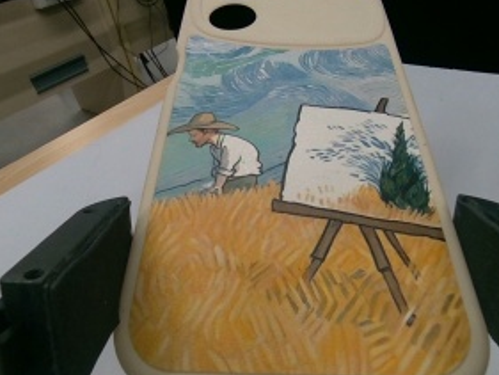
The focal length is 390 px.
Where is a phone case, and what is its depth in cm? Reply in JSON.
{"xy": [299, 297], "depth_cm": 7.8}
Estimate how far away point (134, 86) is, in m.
1.622
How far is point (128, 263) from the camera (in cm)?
8.4
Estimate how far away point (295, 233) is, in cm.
8.5
